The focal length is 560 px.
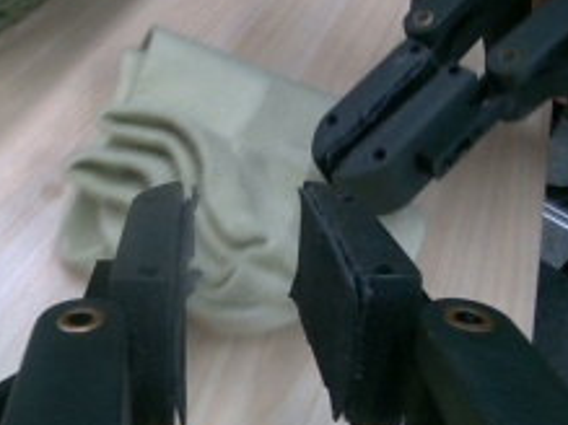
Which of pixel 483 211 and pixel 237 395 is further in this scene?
pixel 483 211

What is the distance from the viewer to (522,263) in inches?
8.52

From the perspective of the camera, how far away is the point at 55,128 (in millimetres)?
163

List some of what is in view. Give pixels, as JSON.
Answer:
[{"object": "sock", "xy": [224, 172]}]

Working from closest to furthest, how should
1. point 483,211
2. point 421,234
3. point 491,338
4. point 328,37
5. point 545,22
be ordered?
point 491,338 < point 545,22 < point 421,234 < point 483,211 < point 328,37

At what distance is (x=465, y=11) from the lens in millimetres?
157

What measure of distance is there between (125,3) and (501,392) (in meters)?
0.194

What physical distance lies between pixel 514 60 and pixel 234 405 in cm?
10.5

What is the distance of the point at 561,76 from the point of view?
0.446ft

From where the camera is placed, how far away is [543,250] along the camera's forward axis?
1252mm

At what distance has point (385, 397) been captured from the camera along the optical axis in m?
0.077

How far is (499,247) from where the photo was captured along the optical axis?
0.708 feet

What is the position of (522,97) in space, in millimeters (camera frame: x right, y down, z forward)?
(55, -27, 141)

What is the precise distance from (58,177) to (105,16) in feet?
0.250

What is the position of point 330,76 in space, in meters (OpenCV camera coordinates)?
(0.018, -0.055, 0.231)

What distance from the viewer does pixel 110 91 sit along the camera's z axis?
0.589ft

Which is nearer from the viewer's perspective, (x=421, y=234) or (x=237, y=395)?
(x=237, y=395)

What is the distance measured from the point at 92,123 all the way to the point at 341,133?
8.0cm
